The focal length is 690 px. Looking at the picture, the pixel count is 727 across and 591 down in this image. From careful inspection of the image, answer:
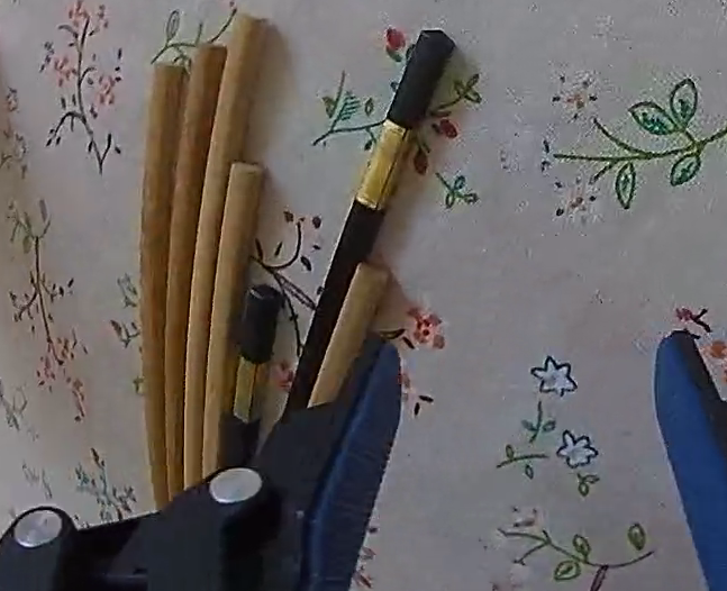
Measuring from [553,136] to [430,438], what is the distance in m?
0.082

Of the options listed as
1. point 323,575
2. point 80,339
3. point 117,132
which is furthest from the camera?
point 80,339

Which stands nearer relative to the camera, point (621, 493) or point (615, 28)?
point (615, 28)

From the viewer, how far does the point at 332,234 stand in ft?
0.567

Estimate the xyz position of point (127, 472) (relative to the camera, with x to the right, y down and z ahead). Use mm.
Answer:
(-94, 70, 254)

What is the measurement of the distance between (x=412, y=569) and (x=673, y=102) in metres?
0.145

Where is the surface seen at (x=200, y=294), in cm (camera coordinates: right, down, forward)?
(-4.7, 0.1, 19.5)

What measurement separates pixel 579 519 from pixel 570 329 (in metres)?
0.050

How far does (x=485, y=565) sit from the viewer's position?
0.177 metres

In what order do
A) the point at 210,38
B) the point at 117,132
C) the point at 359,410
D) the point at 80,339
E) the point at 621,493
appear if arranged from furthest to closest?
the point at 80,339 → the point at 117,132 → the point at 210,38 → the point at 621,493 → the point at 359,410

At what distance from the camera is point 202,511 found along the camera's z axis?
8.2 cm

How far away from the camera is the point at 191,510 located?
0.272ft

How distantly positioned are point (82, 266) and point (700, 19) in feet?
0.686

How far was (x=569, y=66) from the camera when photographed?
0.131 meters

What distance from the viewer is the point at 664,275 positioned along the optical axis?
13.2 cm

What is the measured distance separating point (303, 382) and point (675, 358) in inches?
4.14

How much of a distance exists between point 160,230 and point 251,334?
4.3cm

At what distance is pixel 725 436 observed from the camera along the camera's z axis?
0.275 ft

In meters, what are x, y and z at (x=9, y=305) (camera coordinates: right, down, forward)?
(-0.155, 0.010, 0.273)

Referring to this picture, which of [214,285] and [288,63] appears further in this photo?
[214,285]

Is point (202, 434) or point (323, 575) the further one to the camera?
point (202, 434)

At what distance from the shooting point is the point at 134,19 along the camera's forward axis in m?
0.194

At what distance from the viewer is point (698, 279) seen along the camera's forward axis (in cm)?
12.9
